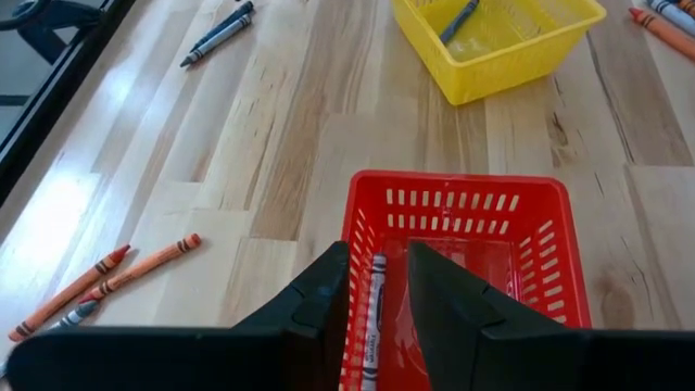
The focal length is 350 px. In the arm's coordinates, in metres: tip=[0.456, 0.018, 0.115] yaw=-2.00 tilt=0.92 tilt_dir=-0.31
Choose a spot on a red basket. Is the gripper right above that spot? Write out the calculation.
Red basket: at (493, 221)
Going straight down, the gripper lands at: (399, 335)
Offset right in the picture ~ 0.062 m
Offset up in the picture ~ 0.059 m
Picture right, in the arm's axes = (cos(yaw), sin(yaw)) = (cos(-2.00), sin(-2.00)) = (-0.416, -0.909)
Picture up, in the arm's axes = (-sin(yaw), cos(yaw)) = (0.909, -0.416)
Move = offset right * picture right + offset up * picture up = 0.062 * (-0.416, -0.909) + 0.059 * (0.909, -0.416) = (0.028, -0.081) m
Goal = tip + move = (0.456, 0.018) + (0.028, -0.081) = (0.484, -0.063) m
Length of the move = sqrt(0.028**2 + (-0.081)**2) = 0.086 m
Lined up (within 0.02 m)? 0.086 >= 0.02, so no
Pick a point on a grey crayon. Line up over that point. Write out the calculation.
Grey crayon: at (232, 28)
Going straight down, the gripper lands at: (399, 335)
Offset right in the picture ~ -0.151 m
Offset up in the picture ~ 0.308 m
Picture right, in the arm's axes = (cos(yaw), sin(yaw)) = (cos(-2.00), sin(-2.00)) = (-0.416, -0.909)
Picture up, in the arm's axes = (-sin(yaw), cos(yaw)) = (0.909, -0.416)
Move = offset right * picture right + offset up * picture up = -0.151 * (-0.416, -0.909) + 0.308 * (0.909, -0.416) = (0.343, 0.009) m
Goal = tip + move = (0.456, 0.018) + (0.343, 0.009) = (0.799, 0.027) m
Length of the move = sqrt(0.343**2 + 0.009**2) = 0.343 m
Lined up to begin with (within 0.02 m)? 0.343 >= 0.02, so no
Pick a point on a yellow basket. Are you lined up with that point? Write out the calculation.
Yellow basket: at (522, 58)
Going straight down, the gripper lands at: (399, 335)
Offset right in the picture ~ 0.102 m
Offset up in the picture ~ 0.172 m
Picture right, in the arm's axes = (cos(yaw), sin(yaw)) = (cos(-2.00), sin(-2.00)) = (-0.416, -0.909)
Picture up, in the arm's axes = (-sin(yaw), cos(yaw)) = (0.909, -0.416)
Move = offset right * picture right + offset up * picture up = 0.102 * (-0.416, -0.909) + 0.172 * (0.909, -0.416) = (0.114, -0.164) m
Goal = tip + move = (0.456, 0.018) + (0.114, -0.164) = (0.570, -0.146) m
Length of the move = sqrt(0.114**2 + (-0.164)**2) = 0.200 m
Lined up (within 0.02 m)? 0.200 >= 0.02, so no
